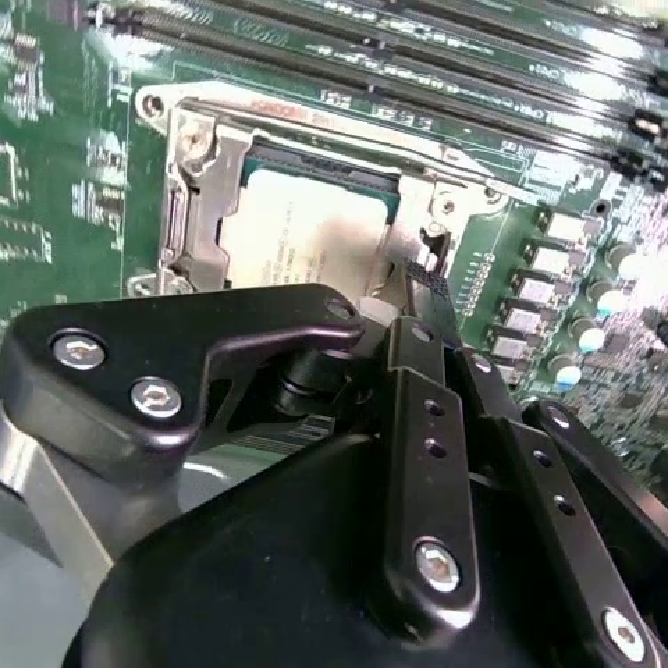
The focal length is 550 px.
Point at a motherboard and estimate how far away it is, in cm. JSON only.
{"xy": [6, 152], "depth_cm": 14.9}
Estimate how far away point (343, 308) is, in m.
0.117
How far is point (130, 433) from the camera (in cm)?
6.7
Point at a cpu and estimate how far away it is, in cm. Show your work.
Location: (297, 230)
Edges: (225, 224), (382, 244)
Apparent size = sqrt((382 - 225)^2 + (244 - 224)^2) = 158 px
Actual size ≈ 4.4 cm
Depth = focal length * actual size / apparent size = 550 * 4.4 / 158 = 15.3 cm
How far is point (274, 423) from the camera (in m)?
0.109
